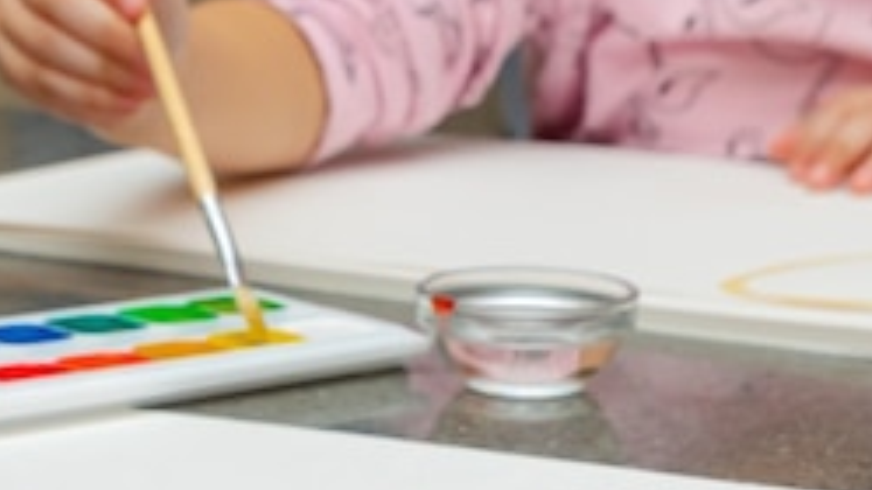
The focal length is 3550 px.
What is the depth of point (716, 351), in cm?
88.1
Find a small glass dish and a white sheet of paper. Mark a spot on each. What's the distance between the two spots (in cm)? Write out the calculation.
Small glass dish: pixel (527, 327), depth: about 83.6 cm
White sheet of paper: pixel (621, 232), depth: about 98.0 cm
Gap in the image plane: about 5.0 cm
Depth gap = 98.0 - 83.6 = 14.4 cm
Distance = sqrt(gap in the image plane^2 + depth gap^2) = sqrt(5.0^2 + 14.4^2) = 15.2 cm
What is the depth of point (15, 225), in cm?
97.9
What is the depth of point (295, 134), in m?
1.066
